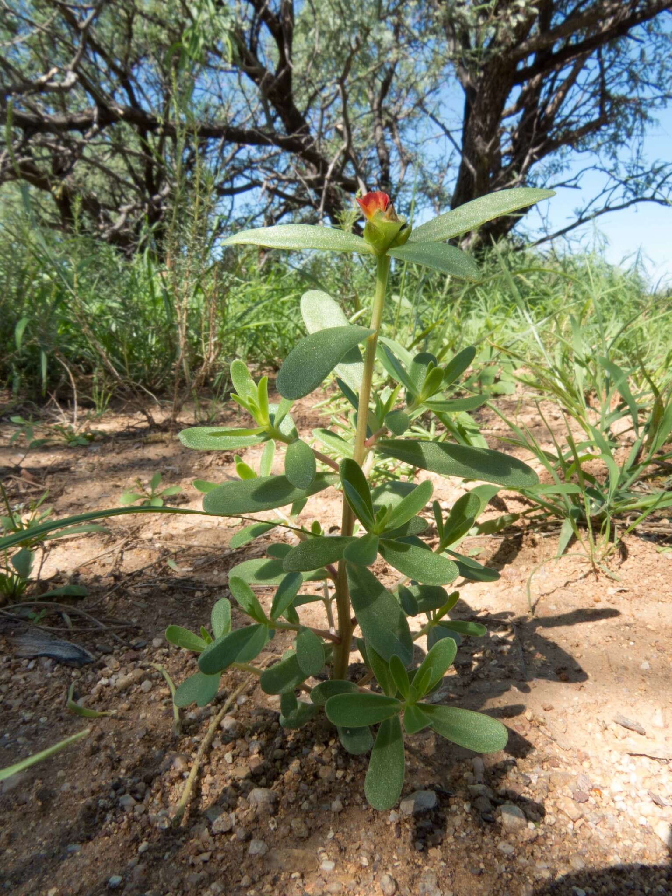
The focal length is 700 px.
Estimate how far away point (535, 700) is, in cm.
17.0
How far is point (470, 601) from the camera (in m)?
0.209
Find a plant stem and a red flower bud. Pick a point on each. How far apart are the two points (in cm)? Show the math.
Plant stem: pixel (357, 456), depth ~ 14.6 cm
Red flower bud: pixel (383, 222), depth ~ 12.7 cm
Gap in the image plane ~ 4.3 cm
Depth gap = 14.6 - 12.7 = 1.9 cm
Total distance = sqrt(gap in the image plane**2 + depth gap**2) = sqrt(4.3**2 + 1.9**2) = 4.7 cm
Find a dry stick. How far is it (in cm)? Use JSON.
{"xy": [202, 752], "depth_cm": 15.6}
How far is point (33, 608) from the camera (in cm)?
20.7
